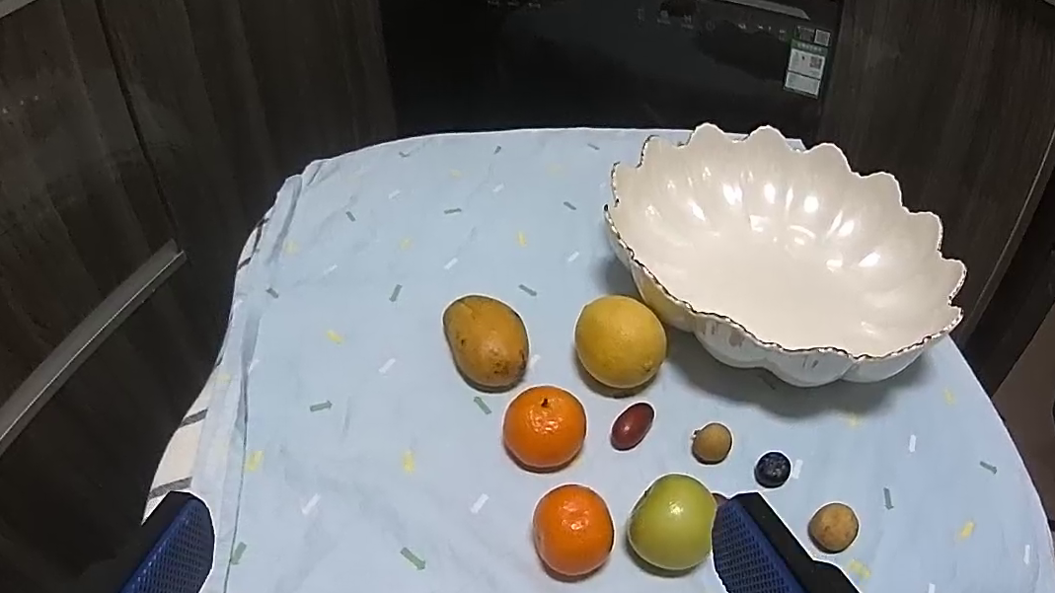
Could you tell me the width of the lemon?
about 6.1cm
Where in the image do you see the red date, and how far from the camera (in cm)?
x=633, y=424, 34.1cm
Point to a blueberry.
x=771, y=470
